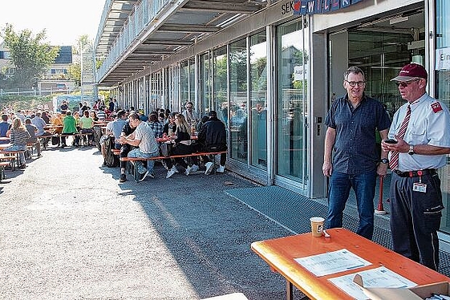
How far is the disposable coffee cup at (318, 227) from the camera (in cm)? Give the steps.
Edges: (317, 216), (317, 237)
True size ~ 13.9 cm
Apparent size = 237 - 216 = 21 px
Focal length ~ 470 px
Distance = focal length * true size / apparent size = 470 * 13.9 / 21 = 311.1 cm
